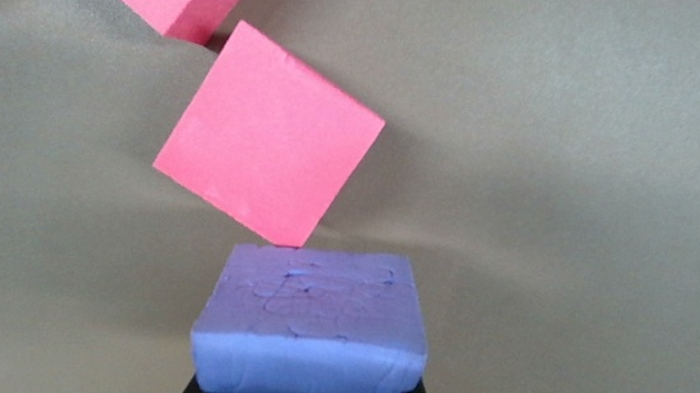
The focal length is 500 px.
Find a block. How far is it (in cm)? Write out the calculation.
Position in the image: (269, 140)
Endpoints: (198, 93), (339, 188)
Size in pixels = √((339 − 198)² + (188 − 93)²) = 170 px
Physical size ≈ 5.9 cm
Depth = focal length × physical size ÷ size in pixels = 500 × 5.9 ÷ 170 = 17.4 cm
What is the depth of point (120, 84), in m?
0.225
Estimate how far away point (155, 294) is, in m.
0.250
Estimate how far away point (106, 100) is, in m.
0.226
